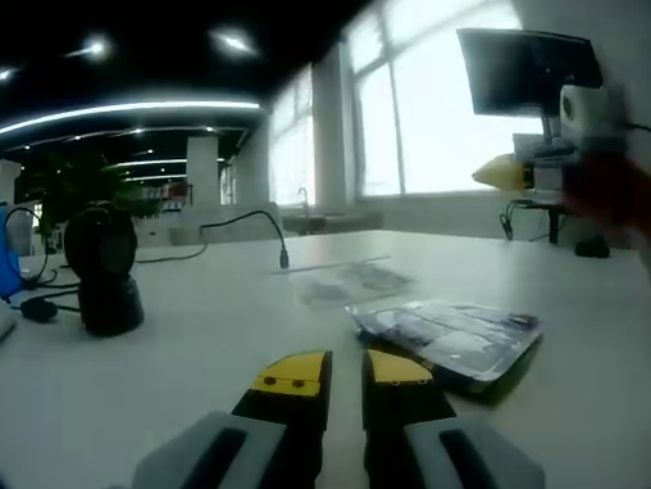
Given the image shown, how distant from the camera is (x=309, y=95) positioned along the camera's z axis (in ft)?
9.447

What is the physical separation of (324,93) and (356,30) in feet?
2.521

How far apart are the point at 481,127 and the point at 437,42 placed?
70.1 centimetres

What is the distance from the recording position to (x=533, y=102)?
626 millimetres

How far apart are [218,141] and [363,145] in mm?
3787

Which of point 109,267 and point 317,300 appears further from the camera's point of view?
point 317,300

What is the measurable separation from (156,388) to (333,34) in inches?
120.85

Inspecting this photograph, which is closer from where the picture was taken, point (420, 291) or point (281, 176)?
point (420, 291)

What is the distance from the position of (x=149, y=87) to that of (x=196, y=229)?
302.2 centimetres

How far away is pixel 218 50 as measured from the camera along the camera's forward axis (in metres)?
2.330

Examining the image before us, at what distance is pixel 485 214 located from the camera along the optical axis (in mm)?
1329

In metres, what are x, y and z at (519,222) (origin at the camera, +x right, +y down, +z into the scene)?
(0.915, -0.097, 1.040)

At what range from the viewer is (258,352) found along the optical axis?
0.230m

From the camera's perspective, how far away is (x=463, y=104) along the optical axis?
1.318 meters

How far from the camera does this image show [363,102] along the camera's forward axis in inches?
84.53

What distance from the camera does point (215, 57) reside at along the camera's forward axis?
2.439m

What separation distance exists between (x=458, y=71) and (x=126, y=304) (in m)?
1.850

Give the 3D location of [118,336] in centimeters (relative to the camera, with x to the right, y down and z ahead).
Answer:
(-24.5, 11.0, 23.6)

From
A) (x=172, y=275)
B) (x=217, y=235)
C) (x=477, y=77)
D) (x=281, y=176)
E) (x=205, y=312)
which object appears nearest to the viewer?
(x=205, y=312)

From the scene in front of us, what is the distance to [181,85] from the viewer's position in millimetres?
2794

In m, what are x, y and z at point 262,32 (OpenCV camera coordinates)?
(-0.720, -2.274, 2.217)

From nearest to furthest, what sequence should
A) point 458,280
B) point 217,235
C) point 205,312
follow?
point 205,312 → point 458,280 → point 217,235

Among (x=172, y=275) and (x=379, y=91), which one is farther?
(x=379, y=91)
